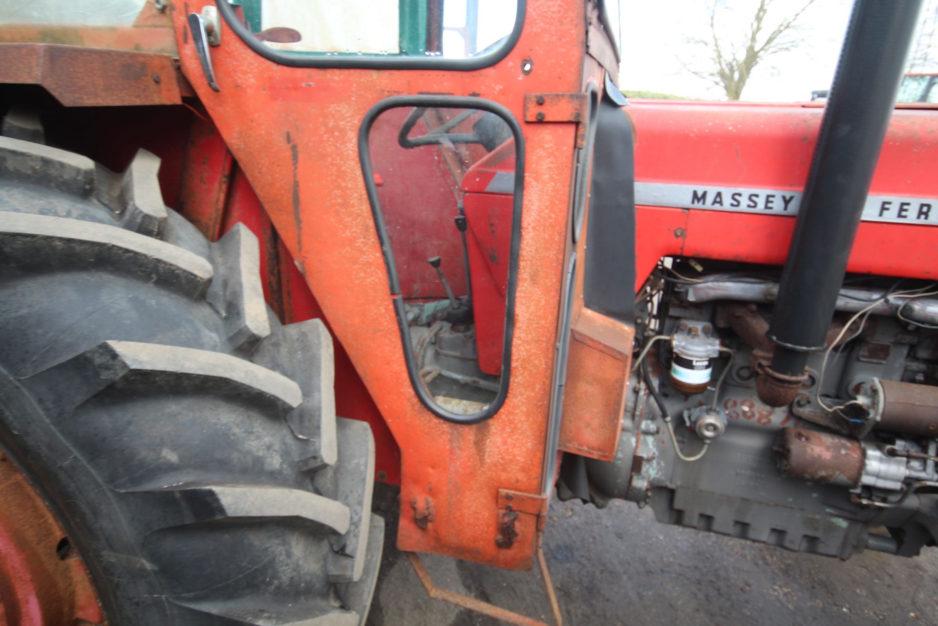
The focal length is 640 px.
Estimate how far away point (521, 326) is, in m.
1.132
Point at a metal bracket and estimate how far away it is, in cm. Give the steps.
Location: (559, 111)
Edges: (524, 101), (587, 118)
Span in the image = sqrt((587 - 524)**2 + (118 - 101)**2) = 65 px
Actual span ~ 10.3 cm
Depth = focal length * actual span / span in the image = 640 * 10.3 / 65 = 101.4 cm
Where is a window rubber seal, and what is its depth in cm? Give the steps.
Location: (389, 254)
Edges: (429, 96), (468, 422)
Span in the image = sqrt((468 - 429)**2 + (422 - 96)**2) = 328 px
Actual span ~ 57.0 cm
Depth = focal length * actual span / span in the image = 640 * 57.0 / 328 = 111.2 cm
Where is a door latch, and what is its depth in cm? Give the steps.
Location: (205, 40)
Edges: (205, 7), (214, 90)
Span in the image = sqrt((214 - 205)**2 + (90 - 7)**2) = 83 px
Actual span ~ 13.3 cm
Depth = focal length * actual span / span in the image = 640 * 13.3 / 83 = 102.6 cm
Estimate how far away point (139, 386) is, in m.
0.885
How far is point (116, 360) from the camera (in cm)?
85.3
